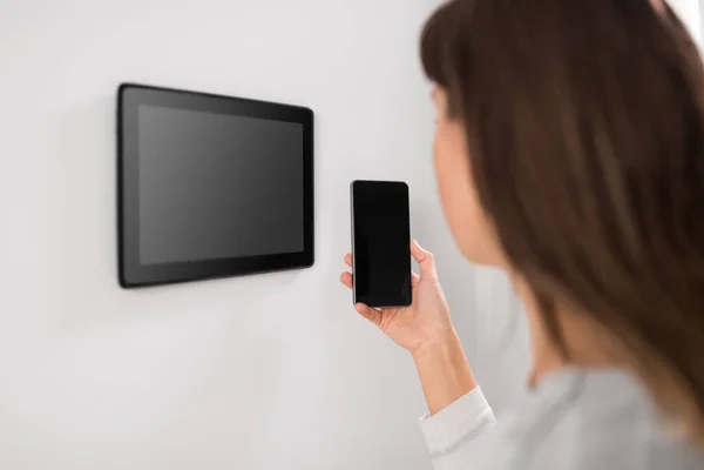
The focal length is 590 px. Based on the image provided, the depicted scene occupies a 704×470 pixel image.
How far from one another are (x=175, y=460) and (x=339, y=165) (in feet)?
1.66

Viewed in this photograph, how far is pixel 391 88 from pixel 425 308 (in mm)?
406

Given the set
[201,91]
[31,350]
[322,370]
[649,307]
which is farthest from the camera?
[322,370]

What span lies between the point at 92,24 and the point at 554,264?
22.4 inches

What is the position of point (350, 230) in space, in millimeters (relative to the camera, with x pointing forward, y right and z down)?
(991, -3, -7)

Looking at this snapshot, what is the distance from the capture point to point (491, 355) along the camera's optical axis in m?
1.27

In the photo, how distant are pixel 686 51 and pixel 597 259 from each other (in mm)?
198

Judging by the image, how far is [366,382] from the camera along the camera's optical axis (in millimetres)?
1046

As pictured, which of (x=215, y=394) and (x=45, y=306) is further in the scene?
(x=215, y=394)

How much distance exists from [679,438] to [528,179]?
0.25 metres

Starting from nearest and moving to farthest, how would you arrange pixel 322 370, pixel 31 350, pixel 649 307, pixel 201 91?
pixel 649 307 < pixel 31 350 < pixel 201 91 < pixel 322 370

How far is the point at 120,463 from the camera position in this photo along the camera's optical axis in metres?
0.73

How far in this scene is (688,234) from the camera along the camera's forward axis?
1.60ft

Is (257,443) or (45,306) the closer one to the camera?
(45,306)

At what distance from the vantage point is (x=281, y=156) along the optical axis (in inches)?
34.4

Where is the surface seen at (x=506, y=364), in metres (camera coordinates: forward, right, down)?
(1.27, 0.33, 0.28)

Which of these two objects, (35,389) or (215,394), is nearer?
(35,389)

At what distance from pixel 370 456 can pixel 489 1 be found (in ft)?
2.66

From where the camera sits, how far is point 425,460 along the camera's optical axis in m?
1.16

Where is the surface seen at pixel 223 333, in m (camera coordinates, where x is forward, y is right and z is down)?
(0.83, -0.18, 0.14)

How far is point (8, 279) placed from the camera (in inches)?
24.6

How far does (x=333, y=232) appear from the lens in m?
0.98

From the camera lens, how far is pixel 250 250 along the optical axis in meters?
0.84
